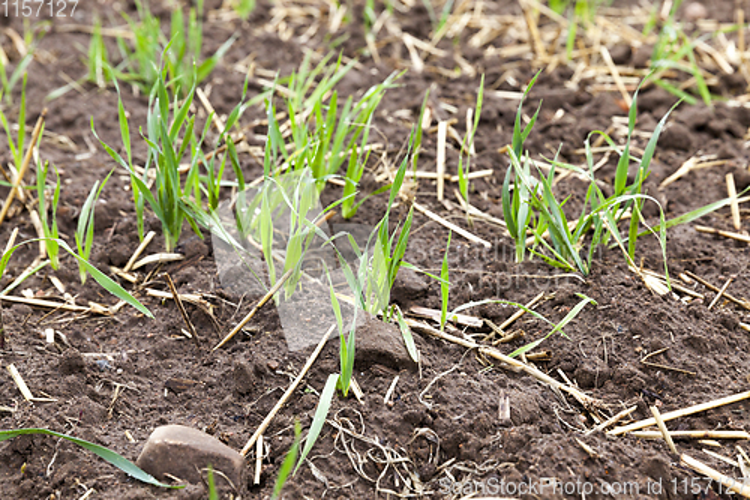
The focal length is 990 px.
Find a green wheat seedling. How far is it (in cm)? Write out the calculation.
Pixel: (593, 206)
Edges: (506, 215), (725, 200)
Size in the image = √((725 - 506)² + (215 - 200)²) = 220 px
Real size ≈ 17.1 cm
Depth = focal length × real size / size in the image = 990 × 17.1 / 220 = 77.0 cm
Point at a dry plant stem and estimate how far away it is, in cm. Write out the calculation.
Pixel: (507, 362)
Edges: (407, 319), (597, 403)
Size in the image = √((597 - 407)² + (403 - 319)²) = 208 px
Real size ≈ 14.3 cm
Depth = focal length × real size / size in the image = 990 × 14.3 / 208 = 68.1 cm
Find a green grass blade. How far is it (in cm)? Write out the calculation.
Pixel: (318, 418)
Edges: (294, 473), (336, 374)
Size in the image = √((336 - 294)² + (473 - 374)²) = 108 px
Real size ≈ 6.9 cm
Depth = focal length × real size / size in the image = 990 × 6.9 / 108 = 63.2 cm
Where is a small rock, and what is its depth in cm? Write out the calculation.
Pixel: (189, 455)
Edges: (144, 448), (243, 466)
Size in the image = √((243 - 144)² + (466 - 448)²) = 101 px
Real size ≈ 6.3 cm
Depth = focal length × real size / size in the image = 990 × 6.3 / 101 = 61.8 cm
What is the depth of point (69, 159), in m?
0.937
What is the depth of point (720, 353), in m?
0.719
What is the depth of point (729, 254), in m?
0.811
